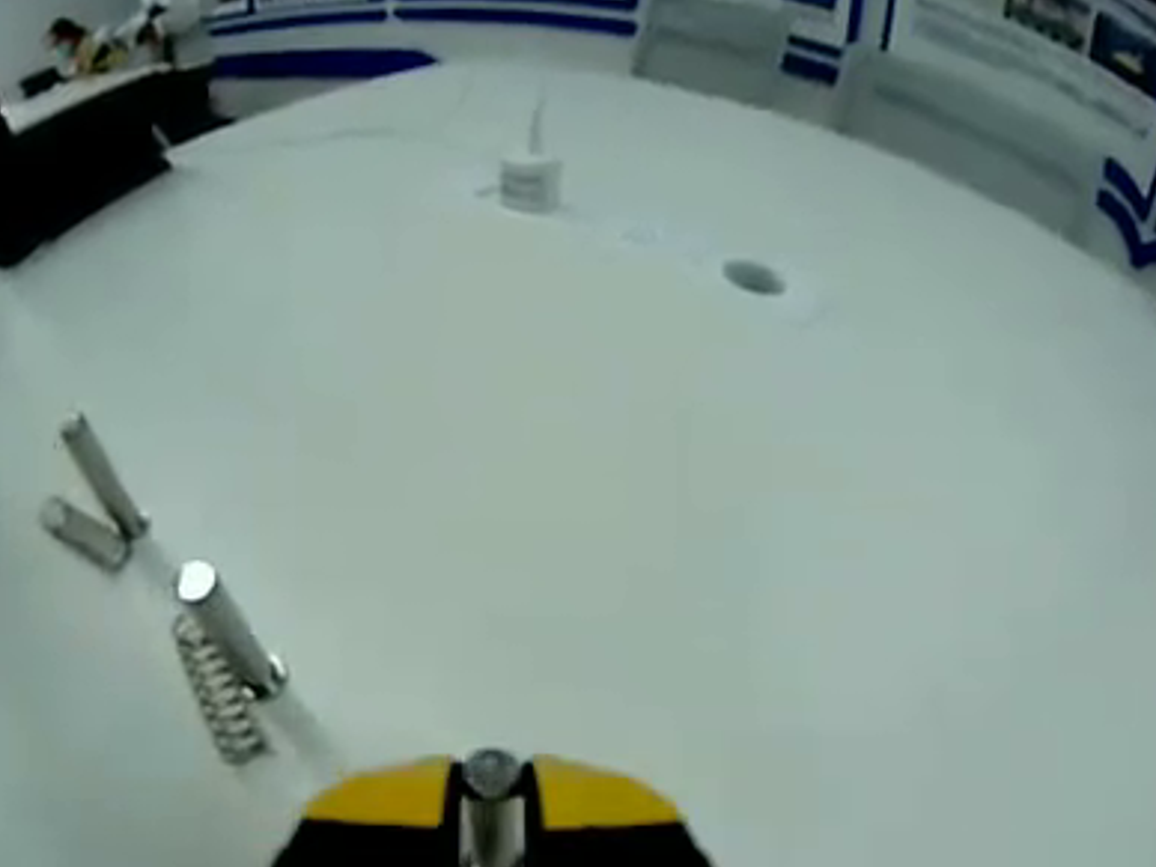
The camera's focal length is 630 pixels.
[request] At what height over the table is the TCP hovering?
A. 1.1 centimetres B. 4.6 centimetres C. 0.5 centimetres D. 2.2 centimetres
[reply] B. 4.6 centimetres
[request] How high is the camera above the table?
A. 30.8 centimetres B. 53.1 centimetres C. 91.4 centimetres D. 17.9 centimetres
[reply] D. 17.9 centimetres
